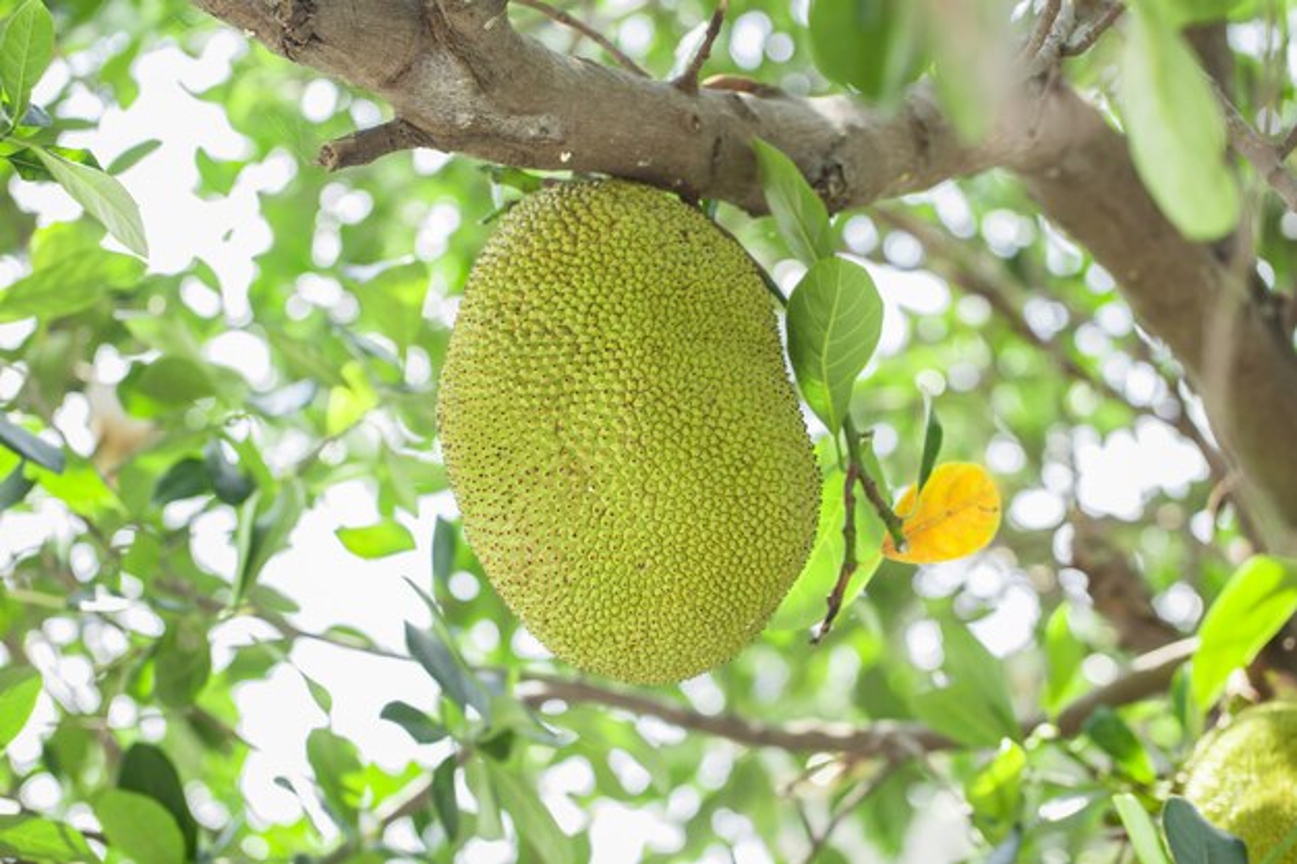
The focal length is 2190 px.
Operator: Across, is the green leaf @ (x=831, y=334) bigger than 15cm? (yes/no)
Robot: no
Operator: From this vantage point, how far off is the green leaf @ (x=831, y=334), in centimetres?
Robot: ~152.6cm
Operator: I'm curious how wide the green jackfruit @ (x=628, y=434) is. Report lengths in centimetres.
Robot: ~24.3cm
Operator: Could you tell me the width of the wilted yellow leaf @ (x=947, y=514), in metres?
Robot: ~0.062m
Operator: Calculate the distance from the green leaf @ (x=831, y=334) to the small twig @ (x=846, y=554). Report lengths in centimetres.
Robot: ~17.3cm
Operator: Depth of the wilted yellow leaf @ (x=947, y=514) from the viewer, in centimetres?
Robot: ~164.2cm
